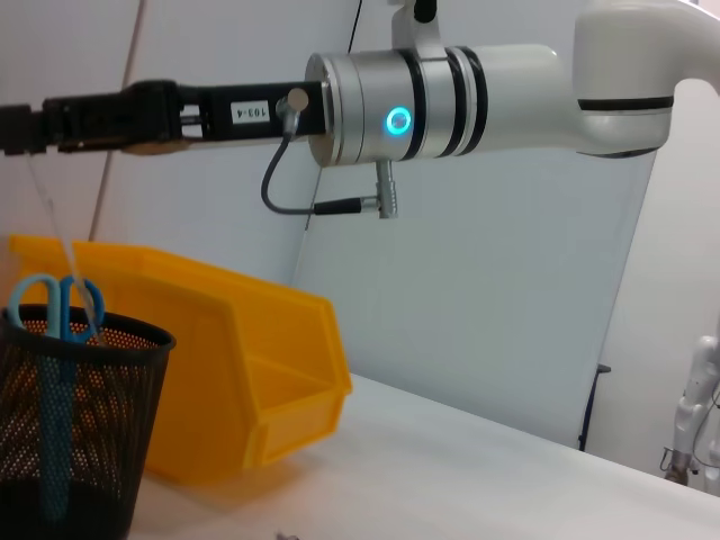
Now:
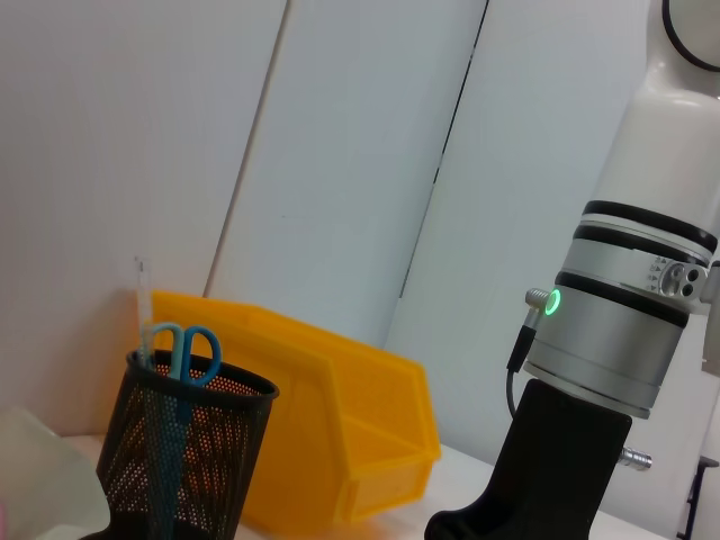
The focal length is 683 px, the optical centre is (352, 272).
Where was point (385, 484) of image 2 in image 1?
[296, 423]
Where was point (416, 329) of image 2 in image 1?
[323, 262]
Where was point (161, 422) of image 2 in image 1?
[42, 384]
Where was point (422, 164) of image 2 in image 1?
hidden
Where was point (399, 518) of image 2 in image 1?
[313, 453]
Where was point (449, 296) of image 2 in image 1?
[354, 227]
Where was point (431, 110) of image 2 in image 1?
[327, 32]
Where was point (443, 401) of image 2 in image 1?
[353, 331]
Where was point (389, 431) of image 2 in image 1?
[299, 369]
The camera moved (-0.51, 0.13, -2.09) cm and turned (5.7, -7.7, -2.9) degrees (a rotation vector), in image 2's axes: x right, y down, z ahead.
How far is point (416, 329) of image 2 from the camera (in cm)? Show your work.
Same point in image 1: (323, 262)
Lens distortion: small
Corrected for the turn = (323, 262) rotated by (-5.7, 7.7, 2.9) degrees = (414, 331)
Shift in x = 414 − 416 = -2 px, too small to triangulate
Estimated depth ≈ 92.8 cm
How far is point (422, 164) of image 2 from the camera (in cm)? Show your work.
Same point in image 1: hidden, so can't triangulate
Estimated depth ≈ 89.6 cm
